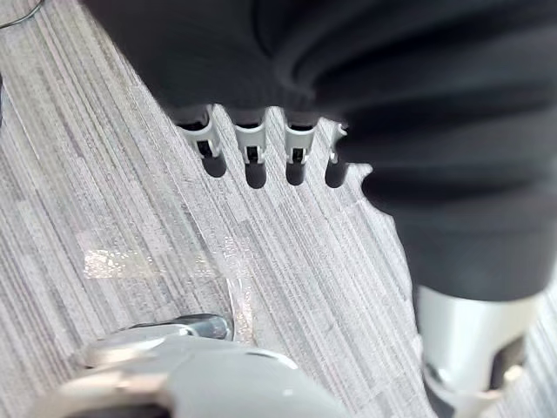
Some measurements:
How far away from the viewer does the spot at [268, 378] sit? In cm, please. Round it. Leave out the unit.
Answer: 16
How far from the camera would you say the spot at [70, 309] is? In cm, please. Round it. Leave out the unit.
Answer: 47
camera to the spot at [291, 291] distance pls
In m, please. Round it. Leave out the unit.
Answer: 0.62
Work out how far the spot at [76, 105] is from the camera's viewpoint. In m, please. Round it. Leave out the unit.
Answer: 0.51
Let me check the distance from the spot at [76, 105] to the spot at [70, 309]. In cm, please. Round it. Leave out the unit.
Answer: 39
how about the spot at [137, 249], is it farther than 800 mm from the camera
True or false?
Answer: False
